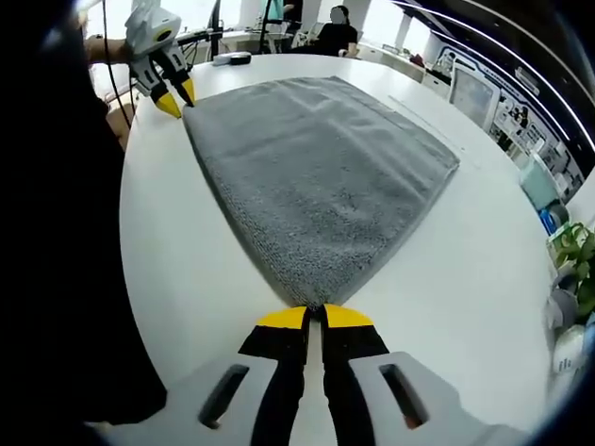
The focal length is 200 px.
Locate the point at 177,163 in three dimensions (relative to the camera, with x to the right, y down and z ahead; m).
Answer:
(-0.131, -0.063, 0.182)

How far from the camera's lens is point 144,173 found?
17.1 centimetres

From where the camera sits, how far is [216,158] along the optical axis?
18.4 cm

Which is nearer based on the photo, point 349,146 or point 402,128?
point 349,146

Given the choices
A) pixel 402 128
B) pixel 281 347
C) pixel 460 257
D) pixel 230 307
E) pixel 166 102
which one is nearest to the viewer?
pixel 281 347

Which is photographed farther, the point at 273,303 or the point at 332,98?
the point at 332,98

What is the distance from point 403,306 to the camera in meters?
0.127

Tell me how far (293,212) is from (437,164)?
0.242 meters

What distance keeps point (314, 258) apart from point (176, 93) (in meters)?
0.415

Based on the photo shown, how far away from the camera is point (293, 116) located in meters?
0.243

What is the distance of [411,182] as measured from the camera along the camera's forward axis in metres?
0.200

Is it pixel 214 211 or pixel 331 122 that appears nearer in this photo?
pixel 214 211

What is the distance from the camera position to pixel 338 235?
0.153m

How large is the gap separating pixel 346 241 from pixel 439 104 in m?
0.786

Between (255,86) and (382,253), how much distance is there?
1.135 ft

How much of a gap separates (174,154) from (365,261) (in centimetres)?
22.6

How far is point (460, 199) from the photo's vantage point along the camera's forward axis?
0.679 ft

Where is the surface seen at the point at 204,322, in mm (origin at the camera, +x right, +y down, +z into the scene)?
(-62, 65, 110)

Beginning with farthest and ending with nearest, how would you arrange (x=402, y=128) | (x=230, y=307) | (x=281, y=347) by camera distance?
(x=402, y=128), (x=230, y=307), (x=281, y=347)

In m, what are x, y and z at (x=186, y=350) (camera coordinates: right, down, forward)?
(-0.075, 0.084, 0.096)

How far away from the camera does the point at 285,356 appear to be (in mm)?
62

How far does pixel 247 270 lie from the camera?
134 millimetres

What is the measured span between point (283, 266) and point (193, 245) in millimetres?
71
